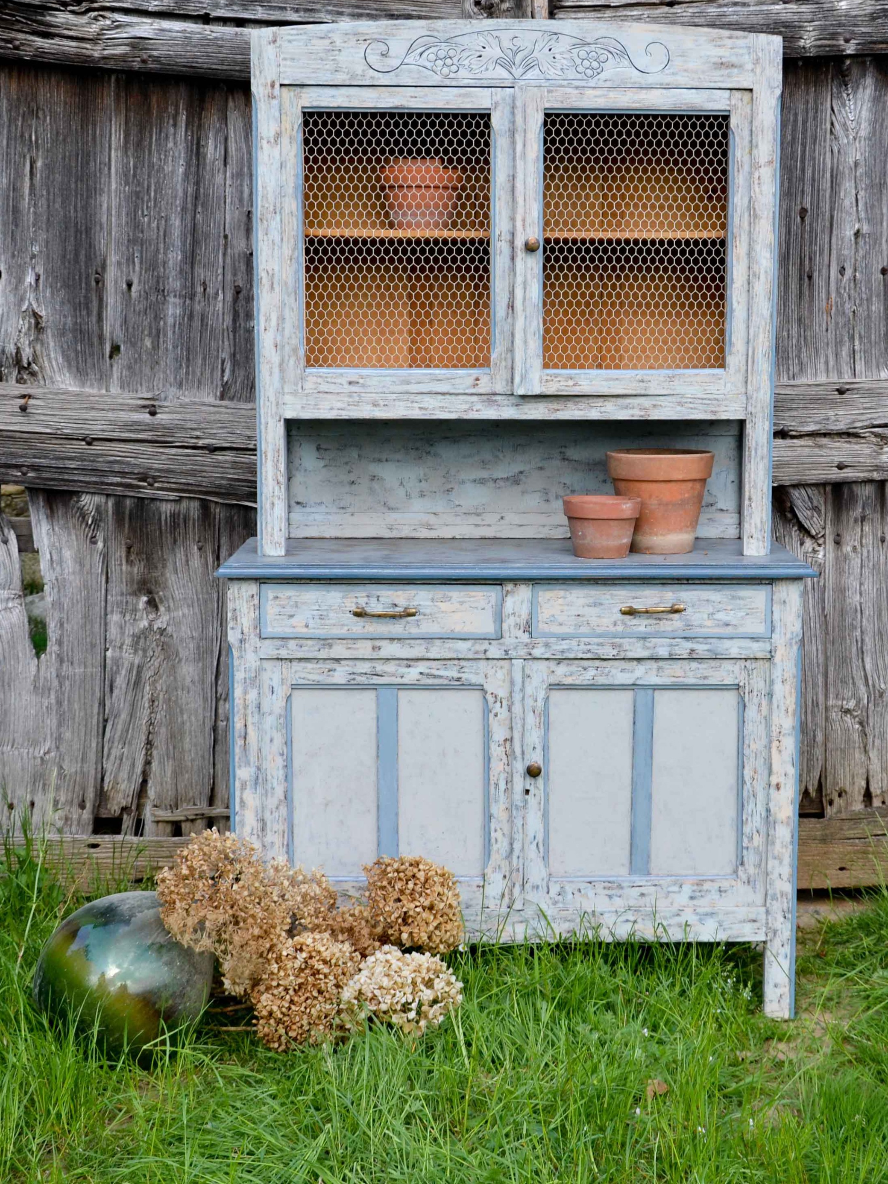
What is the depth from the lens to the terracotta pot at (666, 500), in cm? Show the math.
Edge pixels: (606, 457), (713, 457)
Actual span parallel to the image plane ≈ 25.3 cm
Apparent span = 713 − 606 = 107 px
Focal length ≈ 1410 px
Distance = focal length × actual span / apparent span = 1410 × 25.3 / 107 = 333.4 cm
